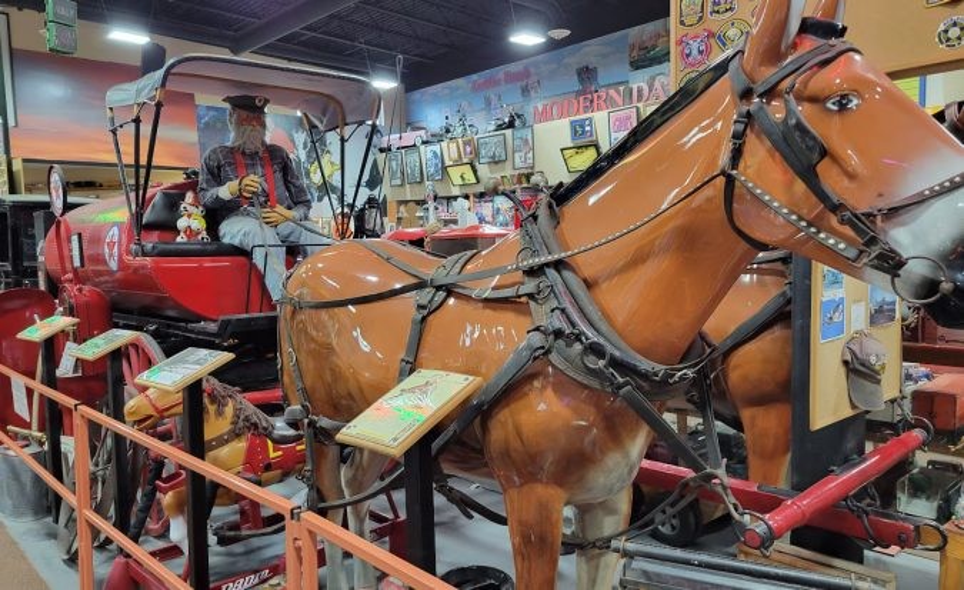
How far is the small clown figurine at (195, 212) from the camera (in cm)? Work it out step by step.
Edge pixels: (190, 190), (193, 241)
Actual size ≈ 30.5 cm
Apparent size = sqrt((193 - 190)^2 + (241 - 190)^2) = 51 px
Focal length ≈ 700 px
Distance from the camera = focal length * actual size / apparent size = 700 * 30.5 / 51 = 418.6 cm
